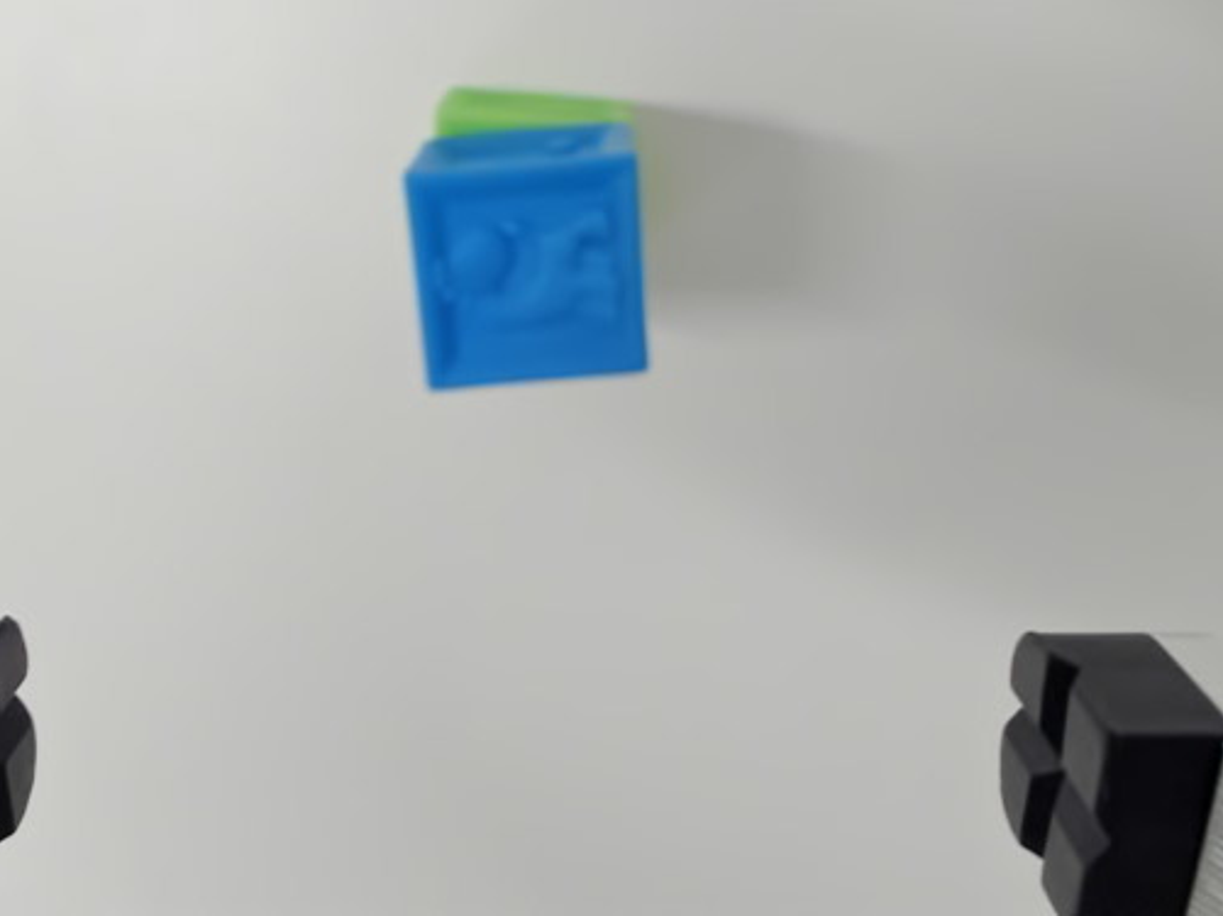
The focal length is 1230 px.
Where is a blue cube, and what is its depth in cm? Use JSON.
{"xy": [521, 213], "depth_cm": 28.5}
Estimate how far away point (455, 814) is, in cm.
45.0
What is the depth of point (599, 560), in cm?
42.0
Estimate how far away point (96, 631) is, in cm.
42.9
